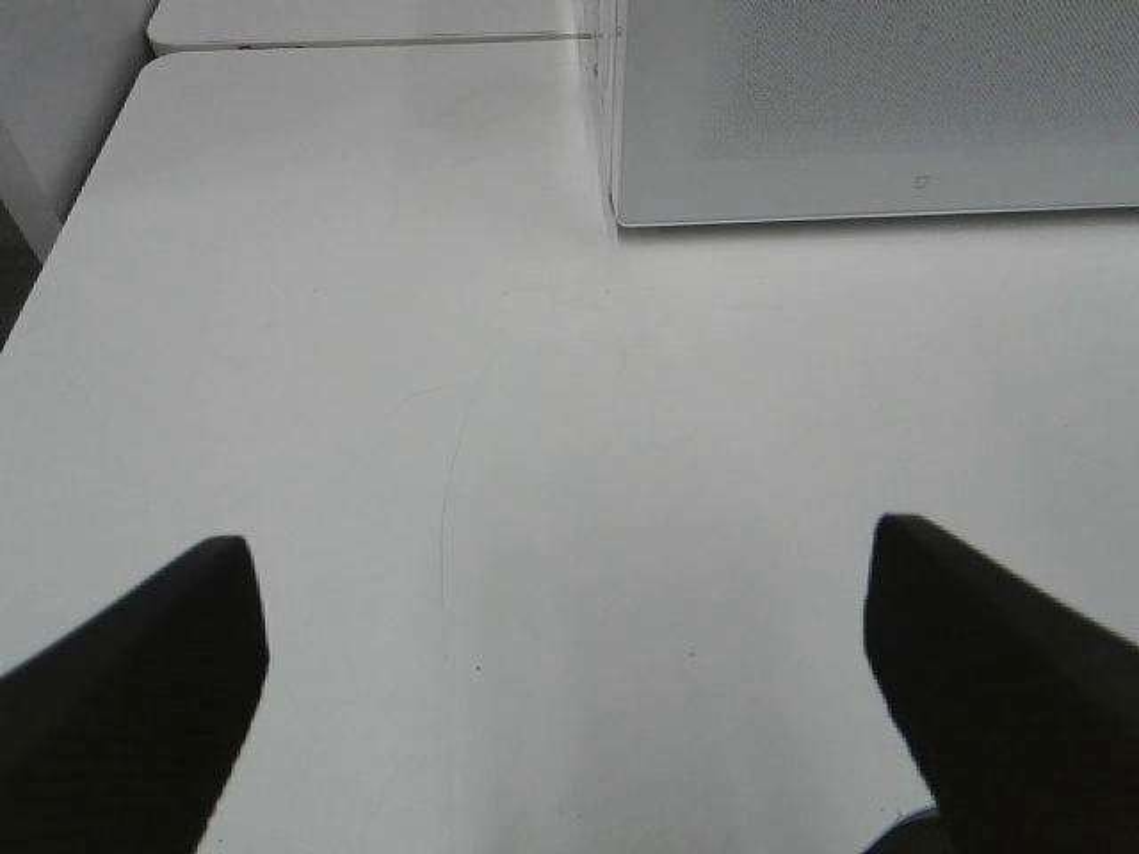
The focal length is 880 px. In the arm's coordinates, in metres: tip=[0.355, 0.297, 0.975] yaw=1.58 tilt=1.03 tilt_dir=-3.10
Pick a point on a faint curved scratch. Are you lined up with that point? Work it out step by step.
Faint curved scratch: pixel (449, 481)
Spot straight below the gripper: below the image
Gap right in the image ≈ -0.063 m
Gap up in the image ≈ 0.179 m
Image right, in the arm's axes = (cos(yaw), sin(yaw)) = (cos(1.58), sin(1.58)) = (-0.009, 1.000)
Image up, in the arm's axes = (-sin(yaw), cos(yaw)) = (-1.000, -0.009)
Move = gap right × image right + gap up × image up = -0.063 × (-0.009, 1.000) + 0.179 × (-1.000, -0.009) = (-0.178, -0.065) m
New position = tip + move = (0.355, 0.297) + (-0.178, -0.065) = (0.177, 0.232) m
Distance to move = √((-0.178)² + (-0.065)²) = 0.189 m
Lined up (within 0.02 m)? 0.189 ≥ 0.02, so no
